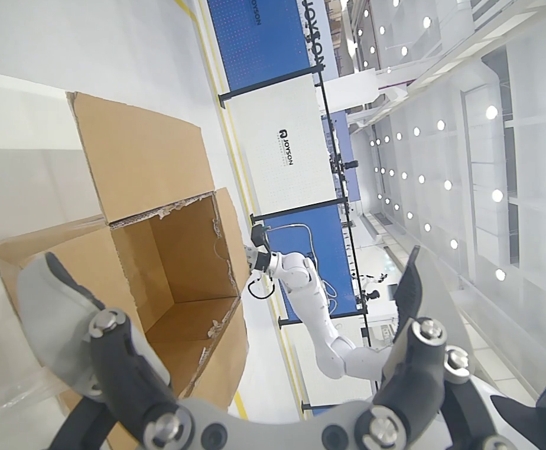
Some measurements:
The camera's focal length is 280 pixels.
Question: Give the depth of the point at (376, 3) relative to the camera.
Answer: I'd say 6.85 metres.

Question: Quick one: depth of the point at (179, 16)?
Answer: The point at (179, 16) sits about 2.52 metres away.

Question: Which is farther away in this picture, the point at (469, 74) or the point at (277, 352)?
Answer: The point at (469, 74) sits farther back.

